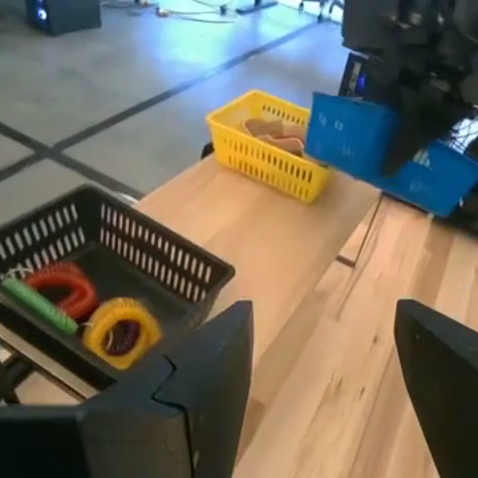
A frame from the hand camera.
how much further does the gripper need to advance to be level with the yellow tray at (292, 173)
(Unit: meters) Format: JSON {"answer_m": 0.360}
